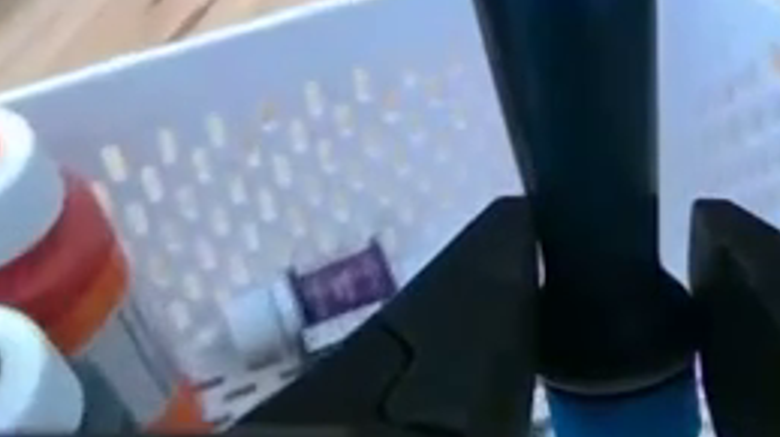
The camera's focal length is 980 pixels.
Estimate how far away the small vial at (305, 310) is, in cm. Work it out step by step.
Physical size ≈ 4.2 cm
Endpoints: (234, 343), (396, 270)
Size in pixels = √((396 − 234)² + (343 − 270)²) = 178 px
Depth = focal length × physical size ÷ size in pixels = 980 × 4.2 ÷ 178 = 23.1 cm
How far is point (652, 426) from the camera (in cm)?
9.8
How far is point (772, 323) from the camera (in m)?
0.078
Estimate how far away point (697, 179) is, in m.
0.245
